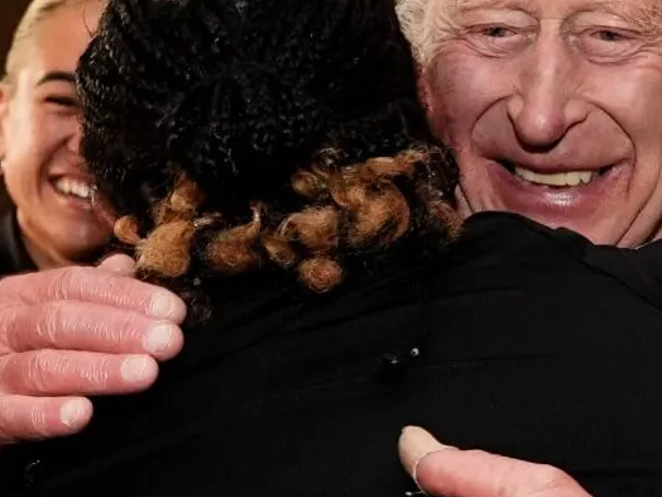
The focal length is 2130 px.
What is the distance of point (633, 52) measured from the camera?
178 centimetres

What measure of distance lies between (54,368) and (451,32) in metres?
0.69

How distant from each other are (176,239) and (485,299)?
0.60 feet

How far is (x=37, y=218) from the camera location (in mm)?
2866

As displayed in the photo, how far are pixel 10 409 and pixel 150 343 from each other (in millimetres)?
105

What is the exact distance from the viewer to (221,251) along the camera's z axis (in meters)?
1.22

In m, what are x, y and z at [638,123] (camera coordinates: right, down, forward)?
(0.26, -0.10, 1.80)

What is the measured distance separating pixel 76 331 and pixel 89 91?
18 centimetres

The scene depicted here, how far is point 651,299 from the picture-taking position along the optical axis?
4.17 ft

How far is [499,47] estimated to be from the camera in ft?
5.92

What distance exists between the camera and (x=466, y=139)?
1.86m

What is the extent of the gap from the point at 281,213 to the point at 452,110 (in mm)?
621

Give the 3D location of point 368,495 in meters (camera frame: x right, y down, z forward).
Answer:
(0.02, 0.14, 1.19)

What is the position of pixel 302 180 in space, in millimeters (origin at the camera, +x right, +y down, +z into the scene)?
(-17, -39, 1233)

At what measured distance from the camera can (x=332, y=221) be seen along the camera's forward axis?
1.20 m

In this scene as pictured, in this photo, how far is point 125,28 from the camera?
1299 millimetres

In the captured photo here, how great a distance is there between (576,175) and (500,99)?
3.9 inches

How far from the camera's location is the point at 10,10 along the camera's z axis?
12.3 m
